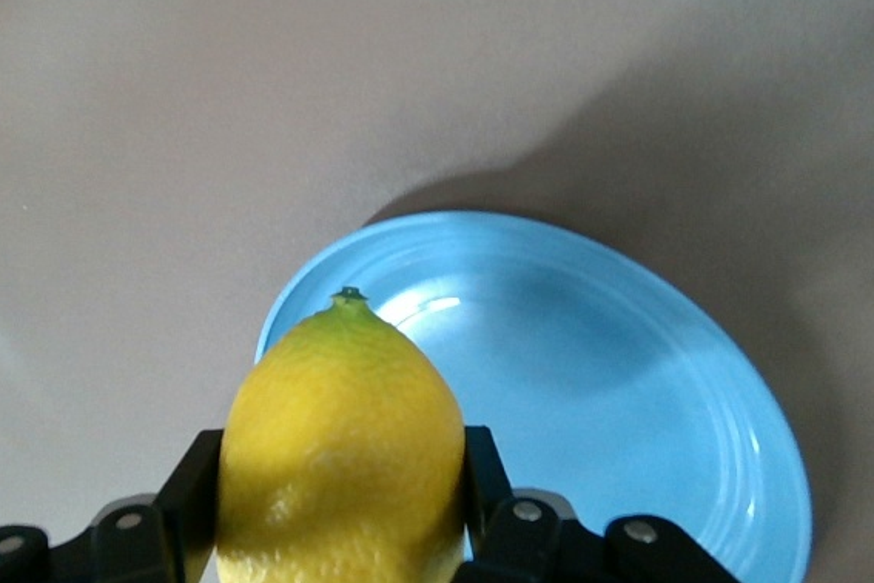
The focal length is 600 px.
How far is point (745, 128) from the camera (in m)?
0.170
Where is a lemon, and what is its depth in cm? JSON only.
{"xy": [339, 452], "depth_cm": 12.2}
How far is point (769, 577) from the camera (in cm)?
18.5
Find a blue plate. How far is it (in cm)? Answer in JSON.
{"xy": [611, 369], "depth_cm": 20.2}
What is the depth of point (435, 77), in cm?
20.5
